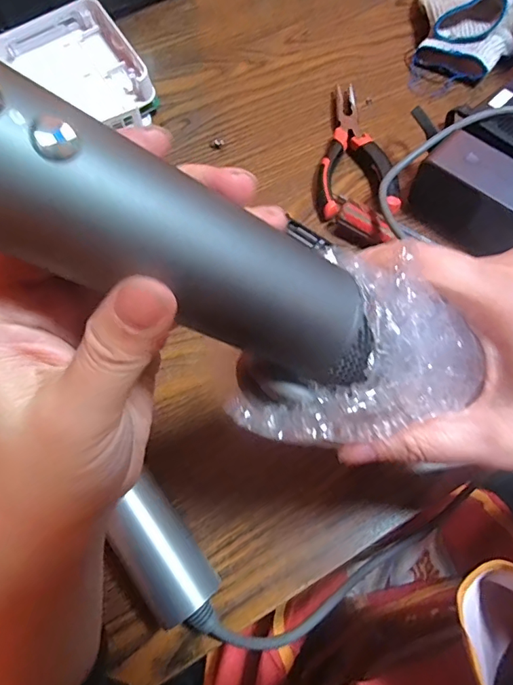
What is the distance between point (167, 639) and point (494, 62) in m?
0.551

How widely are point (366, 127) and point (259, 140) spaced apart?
10.2 centimetres

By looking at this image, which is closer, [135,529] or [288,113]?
[135,529]

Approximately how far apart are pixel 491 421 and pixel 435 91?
0.420 m

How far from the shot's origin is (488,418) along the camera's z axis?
0.152 meters

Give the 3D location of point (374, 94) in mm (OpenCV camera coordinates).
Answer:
(116, -245, 450)

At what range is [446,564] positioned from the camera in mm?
423

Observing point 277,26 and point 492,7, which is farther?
point 277,26

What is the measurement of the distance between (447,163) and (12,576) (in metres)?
0.361

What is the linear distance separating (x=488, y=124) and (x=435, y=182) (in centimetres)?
7.1

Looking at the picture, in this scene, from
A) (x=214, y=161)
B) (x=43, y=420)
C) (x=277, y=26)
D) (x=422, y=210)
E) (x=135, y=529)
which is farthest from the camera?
(x=277, y=26)

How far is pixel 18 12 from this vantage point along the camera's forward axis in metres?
0.434

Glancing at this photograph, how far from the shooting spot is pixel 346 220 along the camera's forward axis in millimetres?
370

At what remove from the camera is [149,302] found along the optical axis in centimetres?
10.9

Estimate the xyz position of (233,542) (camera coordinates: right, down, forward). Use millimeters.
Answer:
(-14, 125, 302)

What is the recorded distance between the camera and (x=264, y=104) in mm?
444

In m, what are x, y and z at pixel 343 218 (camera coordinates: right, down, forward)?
(0.070, -0.100, 0.370)

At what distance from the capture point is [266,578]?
0.291m

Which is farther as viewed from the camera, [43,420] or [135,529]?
[135,529]

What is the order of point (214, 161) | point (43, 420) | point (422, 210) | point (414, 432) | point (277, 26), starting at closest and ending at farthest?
point (43, 420), point (414, 432), point (422, 210), point (214, 161), point (277, 26)

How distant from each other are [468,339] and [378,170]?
0.955 feet

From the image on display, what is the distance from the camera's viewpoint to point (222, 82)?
456 mm

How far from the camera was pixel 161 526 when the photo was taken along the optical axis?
0.887 ft
